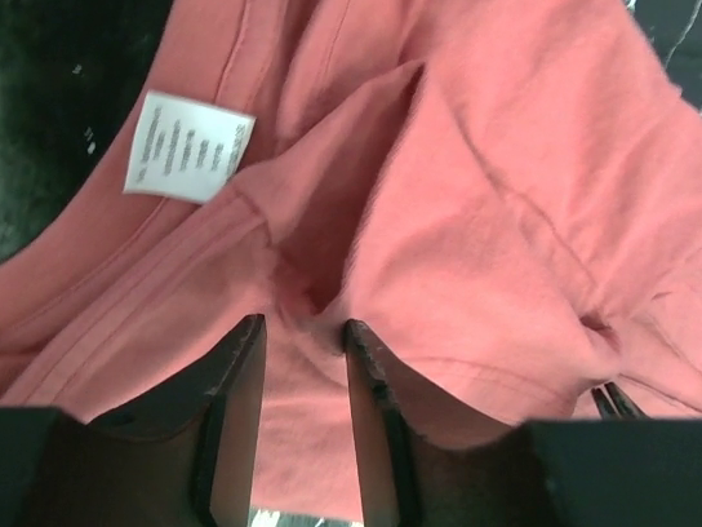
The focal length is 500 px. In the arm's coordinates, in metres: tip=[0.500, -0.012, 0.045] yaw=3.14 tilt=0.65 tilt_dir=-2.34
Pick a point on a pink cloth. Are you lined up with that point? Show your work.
Pink cloth: at (480, 175)
Where the gripper would land if lowered straight down: (305, 328)
Offset right in the picture: about 0.067 m
Offset up in the picture: about 0.038 m
Picture right, in the arm's axes = (cos(yaw), sin(yaw)) = (cos(3.14), sin(3.14)) = (-1.000, 0.002)
Picture up, in the arm's axes = (-sin(yaw), cos(yaw)) = (-0.002, -1.000)
Move = offset right * picture right + offset up * picture up = 0.067 * (-1.000, 0.002) + 0.038 * (-0.002, -1.000) = (-0.067, -0.038) m
Goal = tip + move = (0.500, -0.012) + (-0.067, -0.038) = (0.433, -0.050) m
Length of the move = sqrt((-0.067)^2 + (-0.038)^2) = 0.077 m
Lined up (within 0.02 m)? 0.077 >= 0.02, so no
